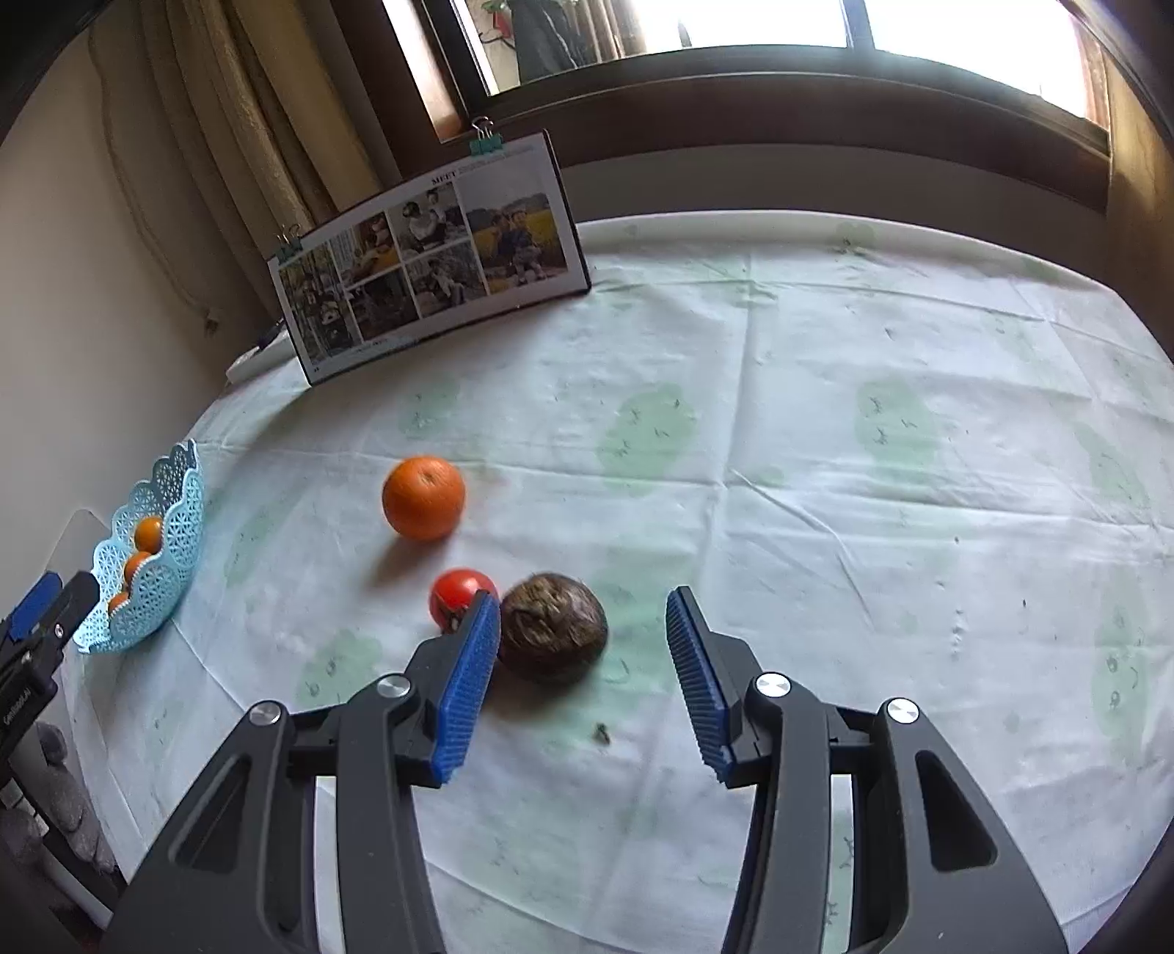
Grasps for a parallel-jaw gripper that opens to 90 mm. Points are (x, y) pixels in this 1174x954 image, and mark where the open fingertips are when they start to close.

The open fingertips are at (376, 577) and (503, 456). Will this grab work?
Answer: Yes

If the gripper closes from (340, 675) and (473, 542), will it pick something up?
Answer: No

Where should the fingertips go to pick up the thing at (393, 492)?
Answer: [[382, 572], [483, 455]]

